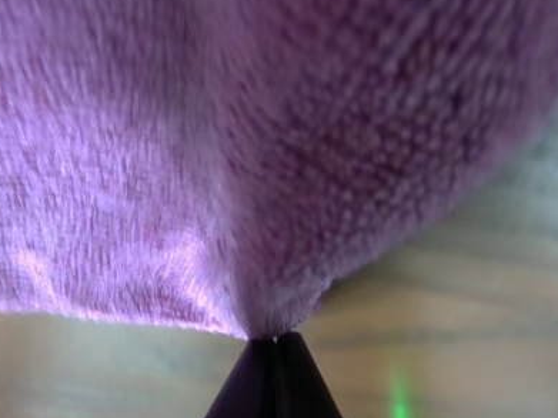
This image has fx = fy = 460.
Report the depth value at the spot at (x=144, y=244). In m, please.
0.081
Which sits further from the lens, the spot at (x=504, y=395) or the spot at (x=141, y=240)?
spot at (x=504, y=395)
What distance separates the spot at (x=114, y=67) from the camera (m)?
0.055
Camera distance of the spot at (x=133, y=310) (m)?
0.097
